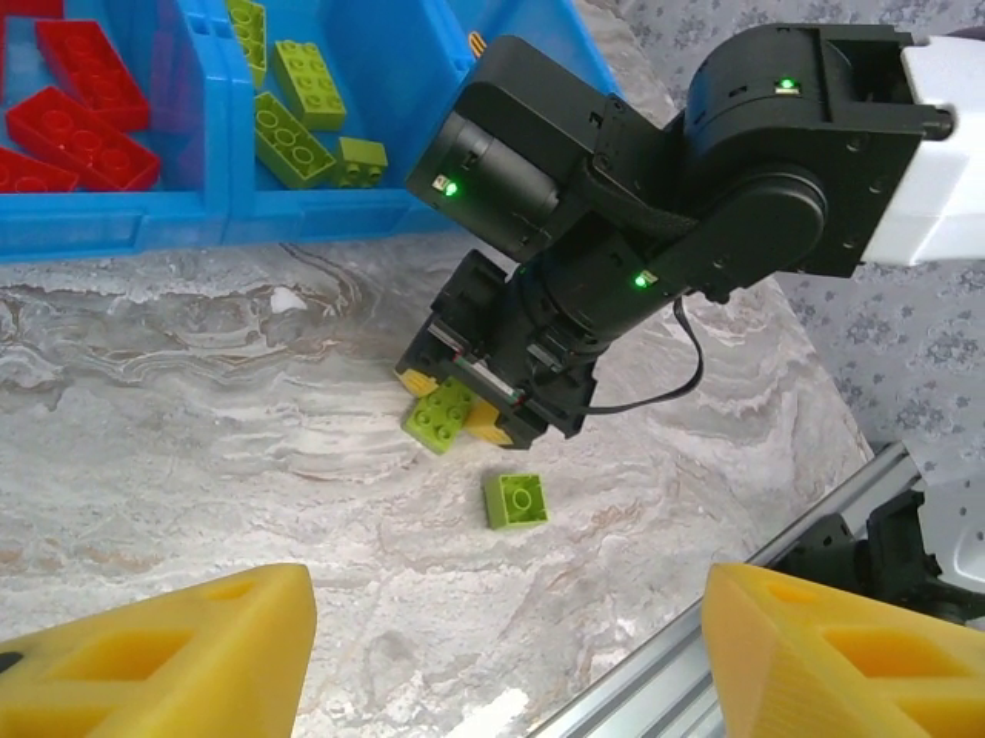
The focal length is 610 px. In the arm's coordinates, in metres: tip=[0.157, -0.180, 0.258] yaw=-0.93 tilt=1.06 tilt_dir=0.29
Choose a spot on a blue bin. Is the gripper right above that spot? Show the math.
Blue bin: at (397, 57)
Going straight down, the gripper lands at: (234, 667)
Gap right in the picture: about 0.016 m
Gap up in the picture: about 0.374 m
Picture right, in the arm's axes = (cos(yaw), sin(yaw)) = (cos(-0.93), sin(-0.93)) = (0.598, -0.802)
Picture up, in the arm's axes = (-sin(yaw), cos(yaw)) = (0.802, 0.598)
Move = gap right * picture right + gap up * picture up = 0.016 * (0.598, -0.802) + 0.374 * (0.802, 0.598) = (0.310, 0.211) m
Target = tip + move = (0.157, -0.180) + (0.310, 0.211) = (0.467, 0.031) m
Length of the move = sqrt(0.310^2 + 0.211^2) = 0.375 m
Lined up (within 0.02 m)? 0.375 >= 0.02, so no
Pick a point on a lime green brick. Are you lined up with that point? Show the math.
Lime green brick: at (288, 149)
Going straight down, the gripper lands at: (234, 667)
Gap right in the picture: about -0.034 m, ignoring height (the point only appears right of the landing spot because of the viewpoint)
Gap up in the picture: about 0.304 m
Picture right, in the arm's axes = (cos(yaw), sin(yaw)) = (cos(-0.93), sin(-0.93)) = (0.598, -0.802)
Picture up, in the arm's axes = (-sin(yaw), cos(yaw)) = (0.802, 0.598)
Move = gap right * picture right + gap up * picture up = -0.034 * (0.598, -0.802) + 0.304 * (0.802, 0.598) = (0.223, 0.209) m
Target = tip + move = (0.157, -0.180) + (0.223, 0.209) = (0.380, 0.029) m
Length of the move = sqrt(0.223^2 + 0.209^2) = 0.306 m
Lined up (within 0.02 m)? 0.306 >= 0.02, so no
